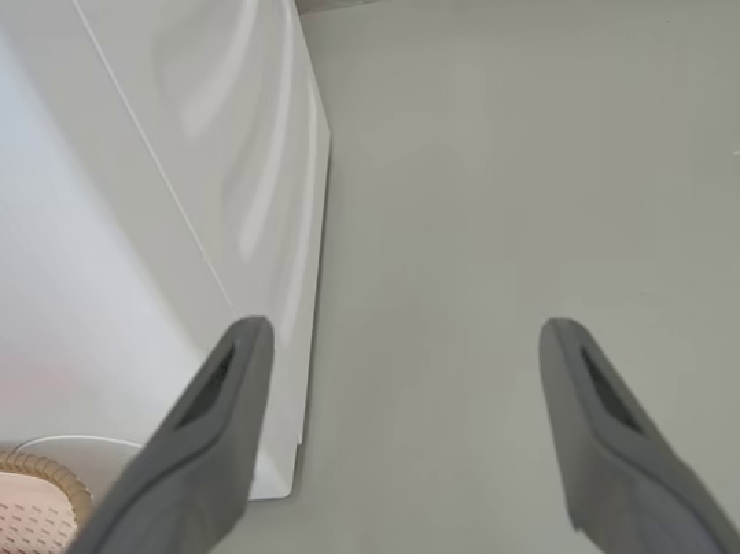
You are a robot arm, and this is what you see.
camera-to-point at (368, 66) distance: 82cm
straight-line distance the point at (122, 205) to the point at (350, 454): 29cm
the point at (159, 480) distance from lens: 7cm
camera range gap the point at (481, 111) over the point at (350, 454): 23cm
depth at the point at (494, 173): 66cm
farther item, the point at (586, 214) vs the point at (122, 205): The point at (586, 214)
